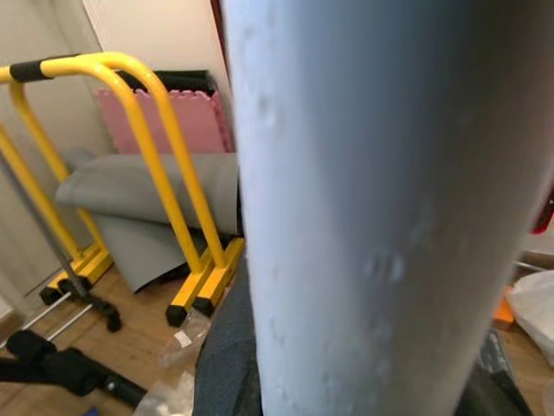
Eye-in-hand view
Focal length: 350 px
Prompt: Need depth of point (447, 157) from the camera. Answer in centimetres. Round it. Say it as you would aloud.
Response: Six centimetres

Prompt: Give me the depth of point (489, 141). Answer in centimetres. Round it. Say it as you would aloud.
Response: Six centimetres

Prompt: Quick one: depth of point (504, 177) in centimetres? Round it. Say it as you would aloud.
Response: Six centimetres

